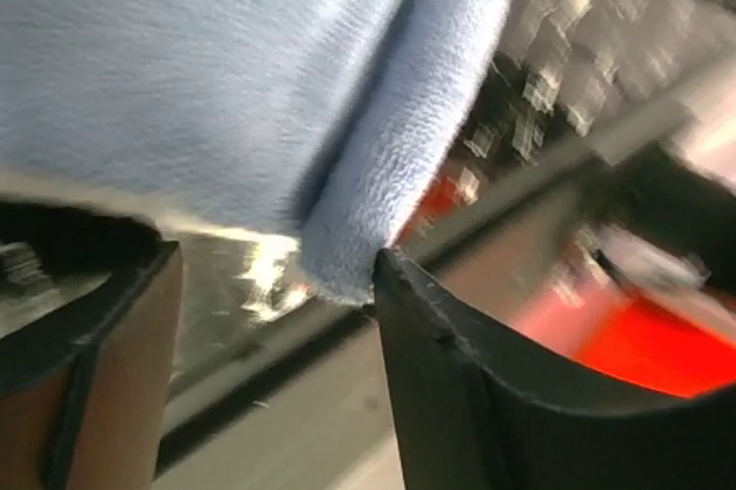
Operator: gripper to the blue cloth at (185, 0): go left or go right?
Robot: For the blue cloth at (185, 0), it's left.
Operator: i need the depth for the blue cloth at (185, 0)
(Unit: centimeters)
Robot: The depth is 9.9 cm.
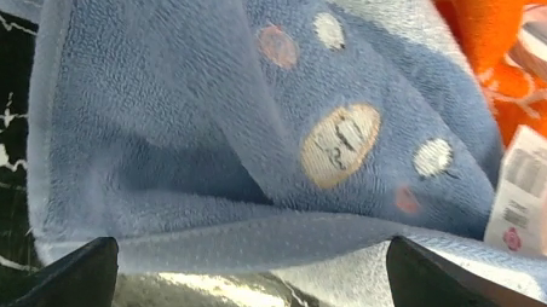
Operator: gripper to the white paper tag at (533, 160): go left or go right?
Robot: For the white paper tag at (533, 160), it's right.
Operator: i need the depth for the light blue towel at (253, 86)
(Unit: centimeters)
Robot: The depth is 14.2 cm.
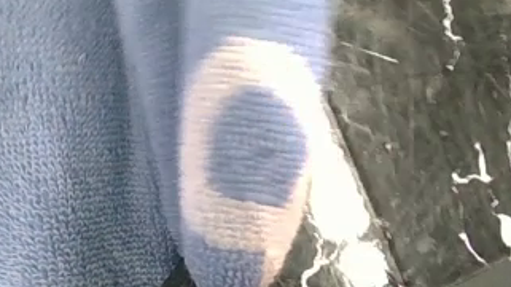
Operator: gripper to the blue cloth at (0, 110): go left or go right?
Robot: For the blue cloth at (0, 110), it's left.
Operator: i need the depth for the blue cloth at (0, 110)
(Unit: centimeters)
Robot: The depth is 14.2 cm.
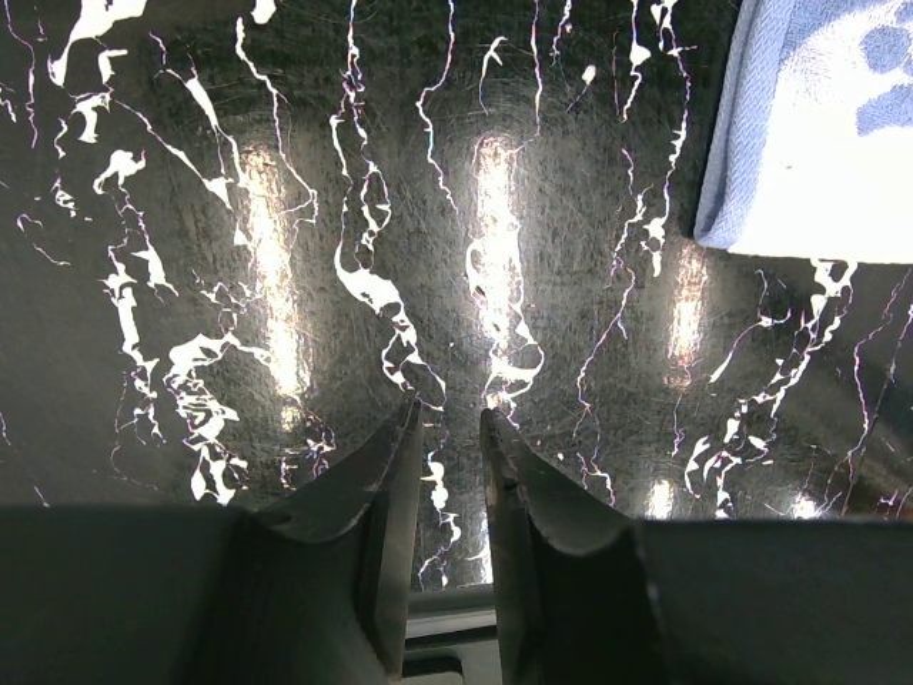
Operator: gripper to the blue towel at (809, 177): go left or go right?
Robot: For the blue towel at (809, 177), it's right.
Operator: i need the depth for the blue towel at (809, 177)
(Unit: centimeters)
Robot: The depth is 23.2 cm.
